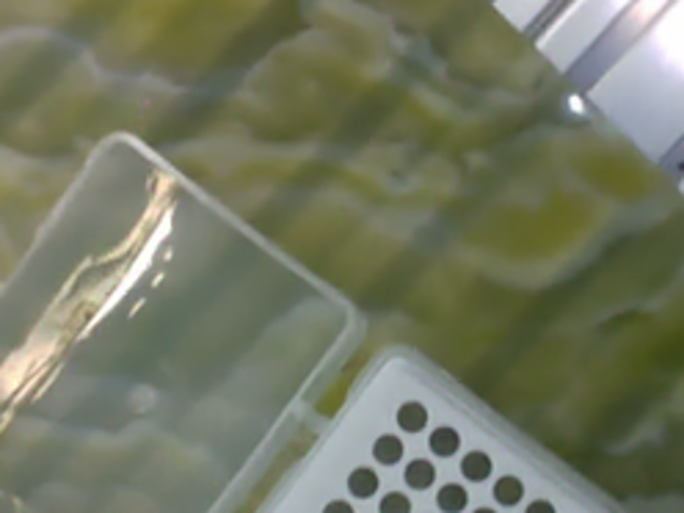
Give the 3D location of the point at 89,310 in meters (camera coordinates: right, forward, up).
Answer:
(-0.074, 0.379, -0.016)

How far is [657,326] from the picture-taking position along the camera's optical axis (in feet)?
1.21

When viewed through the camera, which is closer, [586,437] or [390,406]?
[390,406]

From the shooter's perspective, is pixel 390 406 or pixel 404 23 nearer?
pixel 390 406

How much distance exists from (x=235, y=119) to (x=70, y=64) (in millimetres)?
51

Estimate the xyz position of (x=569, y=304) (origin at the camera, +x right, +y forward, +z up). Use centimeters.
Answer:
(6.8, 37.0, -1.4)

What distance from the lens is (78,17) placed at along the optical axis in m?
0.38

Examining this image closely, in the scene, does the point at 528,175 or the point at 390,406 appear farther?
the point at 528,175

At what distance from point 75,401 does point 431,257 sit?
0.11m

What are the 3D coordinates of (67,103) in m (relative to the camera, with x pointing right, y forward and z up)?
(-0.081, 0.381, 0.045)

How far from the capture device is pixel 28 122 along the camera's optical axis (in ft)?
1.25

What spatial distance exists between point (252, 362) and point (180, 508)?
0.158 ft

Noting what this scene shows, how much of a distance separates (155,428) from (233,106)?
9.9 cm

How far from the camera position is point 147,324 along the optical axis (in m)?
0.38

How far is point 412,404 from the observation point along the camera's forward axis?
0.32 m

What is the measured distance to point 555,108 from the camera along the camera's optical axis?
37.2 cm

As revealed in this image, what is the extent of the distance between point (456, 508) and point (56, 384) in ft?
0.43

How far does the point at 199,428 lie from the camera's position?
375 mm

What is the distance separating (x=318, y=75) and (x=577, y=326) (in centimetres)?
10.8

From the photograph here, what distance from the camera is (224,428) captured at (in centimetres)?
37.5

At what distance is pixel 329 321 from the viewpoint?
1.226ft
